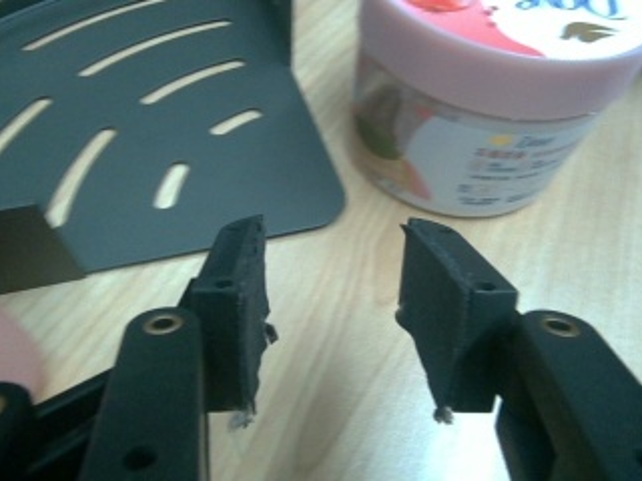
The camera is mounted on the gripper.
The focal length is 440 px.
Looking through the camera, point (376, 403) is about 5.2 inches away.
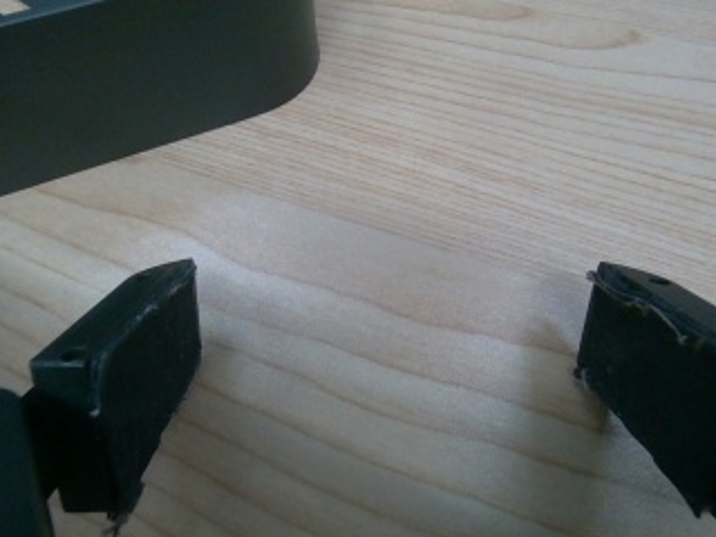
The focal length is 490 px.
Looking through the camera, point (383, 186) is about 4.8 inches away.
